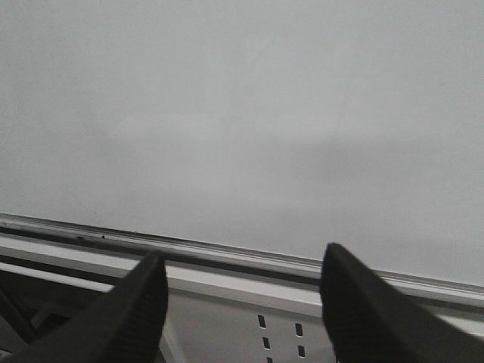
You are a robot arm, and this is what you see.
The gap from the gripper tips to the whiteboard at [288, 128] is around five inches.
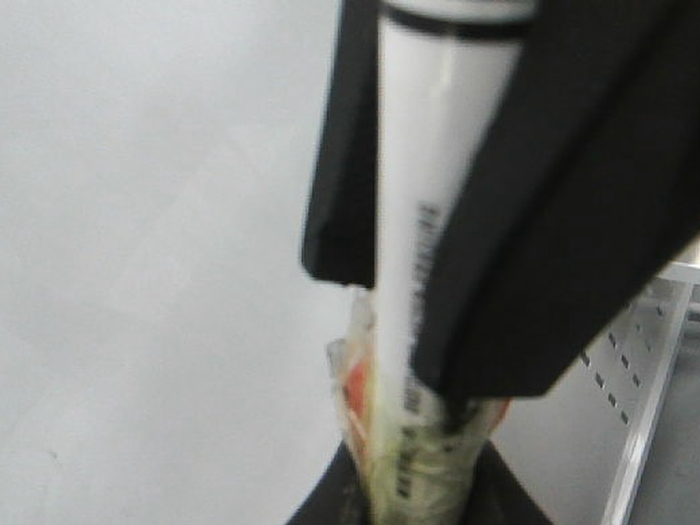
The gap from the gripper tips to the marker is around three inches.
